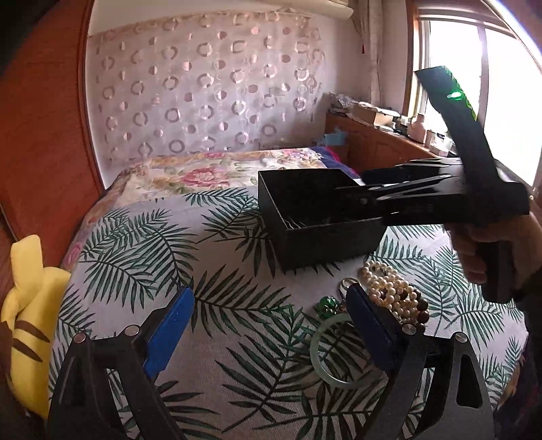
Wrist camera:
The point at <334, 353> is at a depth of 15 centimetres.
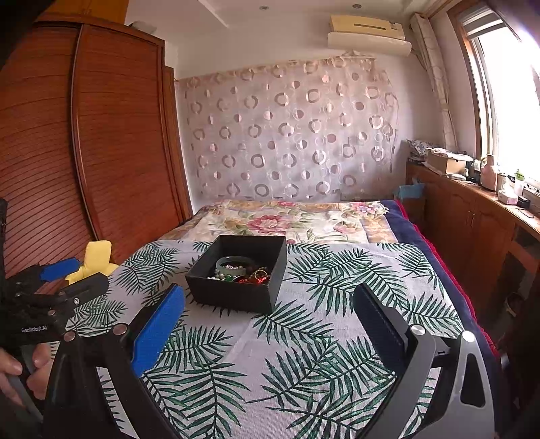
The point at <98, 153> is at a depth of 70 centimetres.
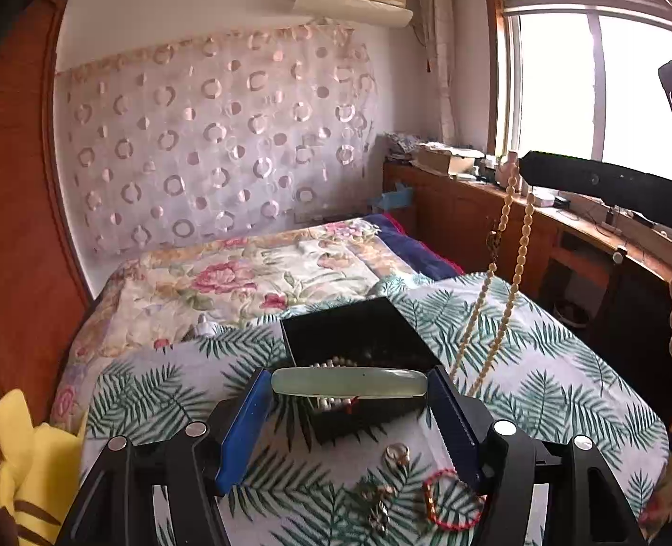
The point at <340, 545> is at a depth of 15 centimetres.
